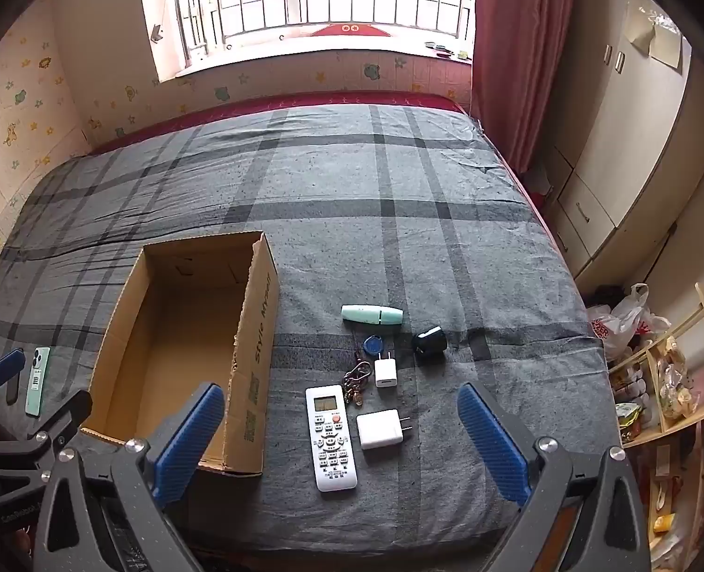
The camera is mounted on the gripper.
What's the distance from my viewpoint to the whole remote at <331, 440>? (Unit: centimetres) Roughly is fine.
30

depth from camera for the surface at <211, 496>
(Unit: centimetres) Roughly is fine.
26

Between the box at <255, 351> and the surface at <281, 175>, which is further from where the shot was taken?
surface at <281, 175>

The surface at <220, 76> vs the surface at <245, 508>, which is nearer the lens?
surface at <245, 508>

